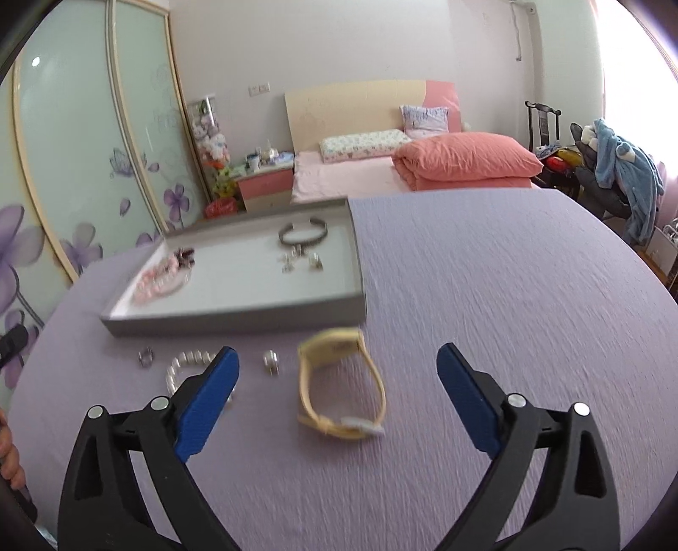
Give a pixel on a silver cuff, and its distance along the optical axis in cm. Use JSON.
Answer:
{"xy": [303, 234], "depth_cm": 35.4}

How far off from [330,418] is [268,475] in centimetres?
6.1

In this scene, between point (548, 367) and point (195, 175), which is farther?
point (195, 175)

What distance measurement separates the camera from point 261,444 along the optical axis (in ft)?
0.488

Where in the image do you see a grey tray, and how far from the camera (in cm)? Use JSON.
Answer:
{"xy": [237, 319], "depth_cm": 21.1}

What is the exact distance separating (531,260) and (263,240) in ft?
1.174

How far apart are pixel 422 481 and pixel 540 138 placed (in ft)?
8.993

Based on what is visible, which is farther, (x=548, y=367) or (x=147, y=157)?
(x=147, y=157)

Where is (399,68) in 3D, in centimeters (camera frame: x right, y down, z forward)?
(51.2, -174.4, 164.7)

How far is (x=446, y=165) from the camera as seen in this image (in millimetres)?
980

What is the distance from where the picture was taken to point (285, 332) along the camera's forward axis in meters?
0.226

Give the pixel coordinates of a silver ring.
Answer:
[145, 357]

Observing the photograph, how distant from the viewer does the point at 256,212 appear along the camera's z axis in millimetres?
373

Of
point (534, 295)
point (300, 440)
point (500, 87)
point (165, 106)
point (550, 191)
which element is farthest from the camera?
point (500, 87)

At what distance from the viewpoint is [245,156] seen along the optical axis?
2.001 m

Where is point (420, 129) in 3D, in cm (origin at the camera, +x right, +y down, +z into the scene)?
(66.8, -118.2, 180.7)

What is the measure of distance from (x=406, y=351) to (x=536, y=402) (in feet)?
0.385

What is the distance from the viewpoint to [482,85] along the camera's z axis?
170.7 cm

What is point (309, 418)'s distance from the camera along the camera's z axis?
0.507 feet

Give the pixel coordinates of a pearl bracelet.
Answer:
(186, 360)

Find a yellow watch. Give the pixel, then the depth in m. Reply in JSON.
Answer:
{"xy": [339, 384], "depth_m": 0.183}

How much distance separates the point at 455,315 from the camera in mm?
217
